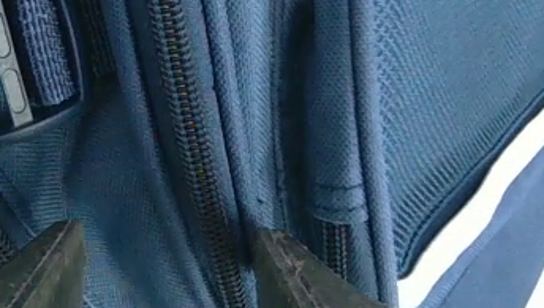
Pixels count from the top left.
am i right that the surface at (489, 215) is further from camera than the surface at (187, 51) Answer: Yes.
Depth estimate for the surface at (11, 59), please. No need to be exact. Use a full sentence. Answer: The surface at (11, 59) appears at a camera distance of 13 cm.
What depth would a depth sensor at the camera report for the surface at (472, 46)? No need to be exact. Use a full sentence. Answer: Looking through the camera, the surface at (472, 46) is about 20 cm away.
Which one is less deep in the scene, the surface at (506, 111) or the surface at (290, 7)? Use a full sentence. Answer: In this photo, of the surface at (506, 111) and the surface at (290, 7), the one closer to the camera is the surface at (290, 7).
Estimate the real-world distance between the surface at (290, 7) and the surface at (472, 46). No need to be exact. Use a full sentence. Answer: Taking depth into account, the surface at (290, 7) and the surface at (472, 46) are 7 cm apart.
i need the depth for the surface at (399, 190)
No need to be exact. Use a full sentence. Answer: The distance from the camera to the surface at (399, 190) is 17 cm.
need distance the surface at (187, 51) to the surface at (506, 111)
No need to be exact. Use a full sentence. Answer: From the surface at (187, 51) to the surface at (506, 111) it is 14 cm.
